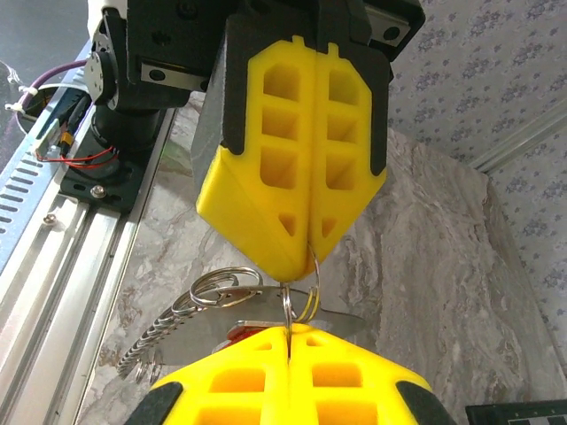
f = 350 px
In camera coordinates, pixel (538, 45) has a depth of 0.623 meters.
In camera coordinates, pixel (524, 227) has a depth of 0.744 meters.
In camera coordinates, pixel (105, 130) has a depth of 0.357 meters.
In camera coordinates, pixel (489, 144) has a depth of 0.823 meters.
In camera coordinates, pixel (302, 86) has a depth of 0.093 meters.
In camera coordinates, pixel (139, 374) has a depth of 0.295 meters.
